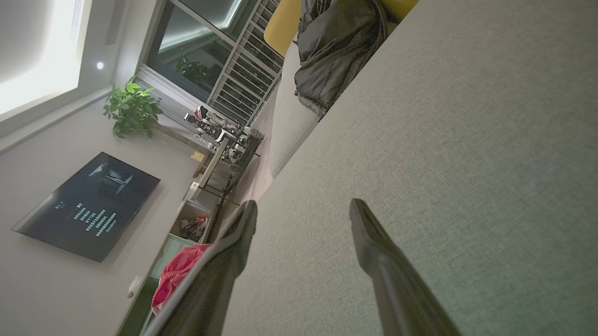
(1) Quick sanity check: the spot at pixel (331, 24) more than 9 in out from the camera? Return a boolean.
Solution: True
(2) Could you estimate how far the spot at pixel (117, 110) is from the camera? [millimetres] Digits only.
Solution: 3172
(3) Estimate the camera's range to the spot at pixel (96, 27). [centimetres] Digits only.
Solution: 260.8
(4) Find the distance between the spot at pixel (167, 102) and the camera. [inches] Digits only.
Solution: 146.8
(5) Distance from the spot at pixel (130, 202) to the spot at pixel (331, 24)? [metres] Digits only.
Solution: 2.782
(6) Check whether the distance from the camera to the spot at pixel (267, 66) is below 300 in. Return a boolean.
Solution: True
